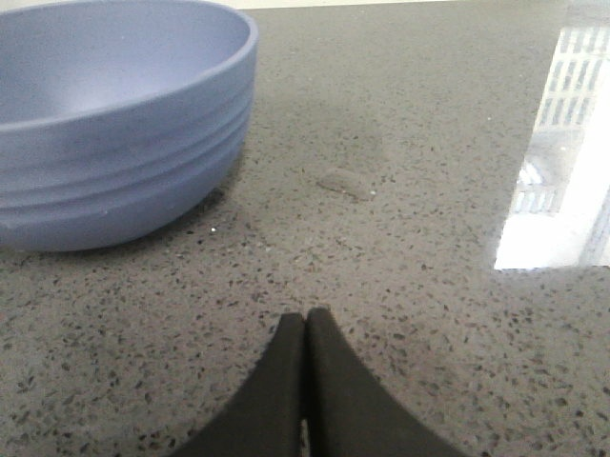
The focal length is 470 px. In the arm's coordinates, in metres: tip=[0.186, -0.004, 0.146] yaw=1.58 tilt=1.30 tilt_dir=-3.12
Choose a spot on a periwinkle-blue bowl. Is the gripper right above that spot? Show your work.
Periwinkle-blue bowl: at (113, 124)
Going straight down, the gripper lands at: (318, 413)
Gap right in the picture ~ -0.051 m
Gap up in the picture ~ 0.044 m
Picture right, in the arm's axes = (cos(yaw), sin(yaw)) = (cos(1.58), sin(1.58)) = (-0.009, 1.000)
Picture up, in the arm's axes = (-sin(yaw), cos(yaw)) = (-1.000, -0.009)
Move = gap right * picture right + gap up * picture up = -0.051 * (-0.009, 1.000) + 0.044 * (-1.000, -0.009) = (-0.044, -0.051) m
Target = tip + move = (0.186, -0.004) + (-0.044, -0.051) = (0.142, -0.055) m
Length of the move = sqrt((-0.044)**2 + (-0.051)**2) = 0.067 m
Lined up (within 0.02 m)? 0.067 >= 0.02, so no
